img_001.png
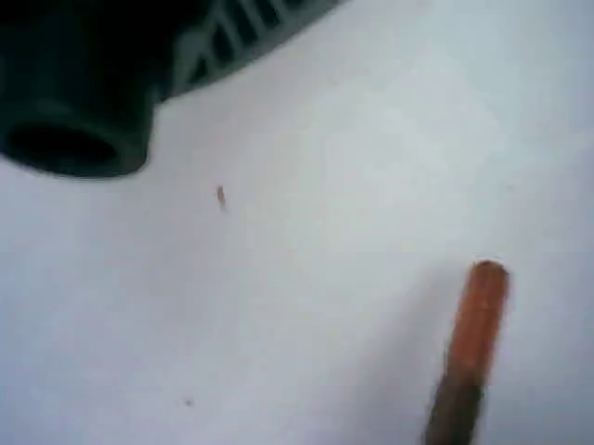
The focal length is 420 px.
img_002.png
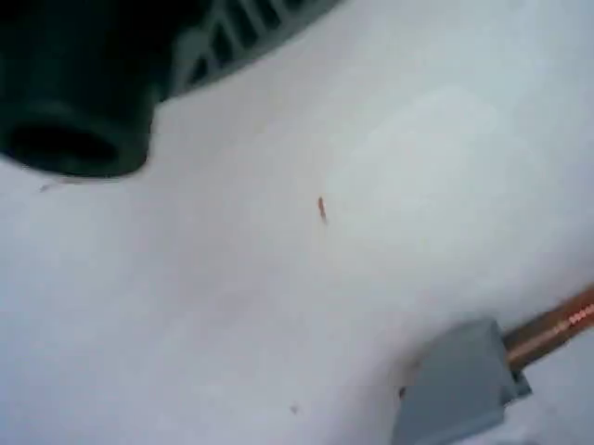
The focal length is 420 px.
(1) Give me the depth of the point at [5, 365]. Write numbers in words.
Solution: nineteen centimetres
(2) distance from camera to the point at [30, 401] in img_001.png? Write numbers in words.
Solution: eighteen centimetres
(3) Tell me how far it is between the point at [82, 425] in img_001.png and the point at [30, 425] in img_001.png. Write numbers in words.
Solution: two centimetres
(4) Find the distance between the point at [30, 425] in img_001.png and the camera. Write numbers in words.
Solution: eighteen centimetres
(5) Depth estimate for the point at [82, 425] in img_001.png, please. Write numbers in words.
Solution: eighteen centimetres
